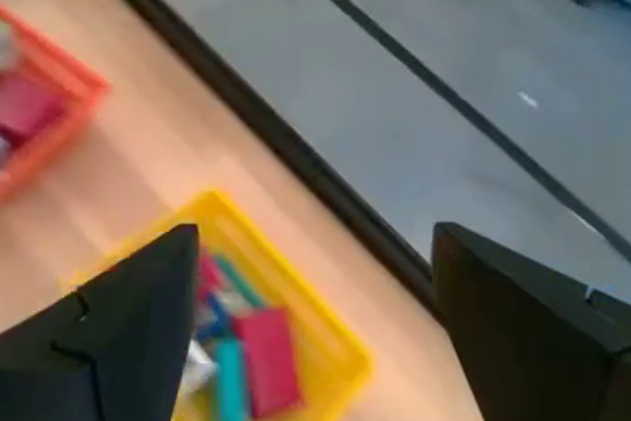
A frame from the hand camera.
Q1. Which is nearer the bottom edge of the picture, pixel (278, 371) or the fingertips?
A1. pixel (278, 371)

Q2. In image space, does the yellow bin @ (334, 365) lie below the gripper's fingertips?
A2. yes

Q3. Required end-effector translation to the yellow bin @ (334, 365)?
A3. right 0.03 m, down 0.19 m, forward 0.17 m

